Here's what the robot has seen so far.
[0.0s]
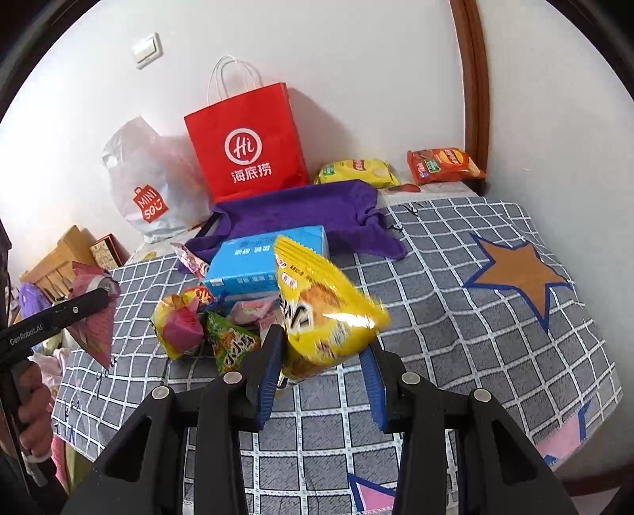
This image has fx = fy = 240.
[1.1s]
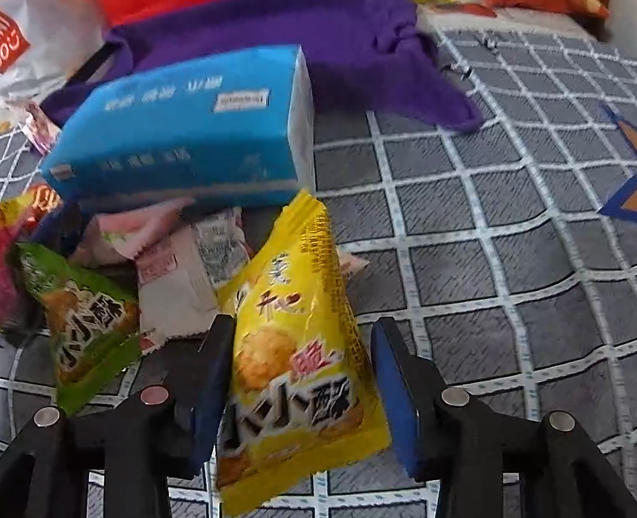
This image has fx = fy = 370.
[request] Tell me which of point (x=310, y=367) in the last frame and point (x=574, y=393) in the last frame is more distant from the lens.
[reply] Point (x=574, y=393) in the last frame
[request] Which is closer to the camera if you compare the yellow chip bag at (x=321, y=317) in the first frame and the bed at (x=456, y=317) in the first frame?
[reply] The yellow chip bag
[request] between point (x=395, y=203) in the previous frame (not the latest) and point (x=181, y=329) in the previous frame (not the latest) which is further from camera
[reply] Point (x=395, y=203) in the previous frame (not the latest)
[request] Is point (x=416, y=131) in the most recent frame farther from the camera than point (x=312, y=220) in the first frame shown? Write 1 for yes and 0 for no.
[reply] 0
